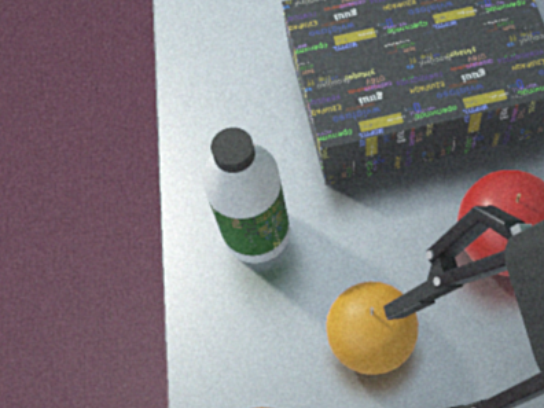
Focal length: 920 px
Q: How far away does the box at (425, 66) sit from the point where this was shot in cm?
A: 75.7 cm
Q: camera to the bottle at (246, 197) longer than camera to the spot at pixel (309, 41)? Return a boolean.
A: False
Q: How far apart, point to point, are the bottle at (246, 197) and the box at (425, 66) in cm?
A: 20.3 cm
